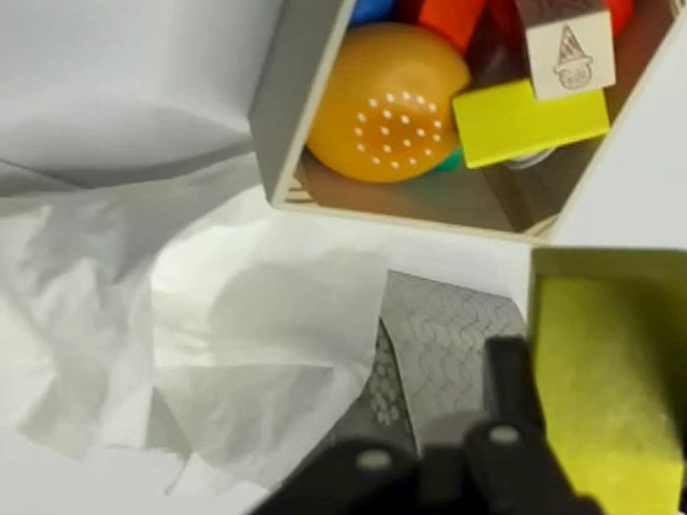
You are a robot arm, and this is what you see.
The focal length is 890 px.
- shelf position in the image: not in view
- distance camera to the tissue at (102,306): 36 cm
